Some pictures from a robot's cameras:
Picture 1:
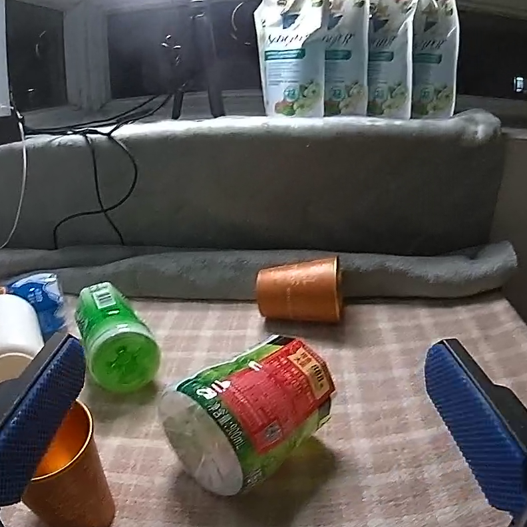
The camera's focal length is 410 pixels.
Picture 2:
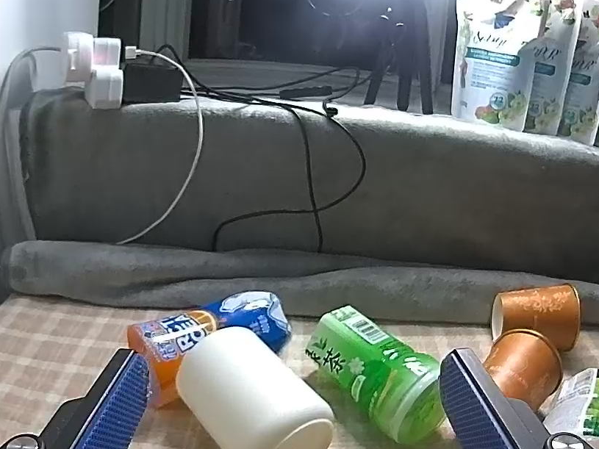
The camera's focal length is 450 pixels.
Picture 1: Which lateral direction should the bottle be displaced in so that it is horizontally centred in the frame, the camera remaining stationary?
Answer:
Right.
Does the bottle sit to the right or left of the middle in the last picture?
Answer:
Right.
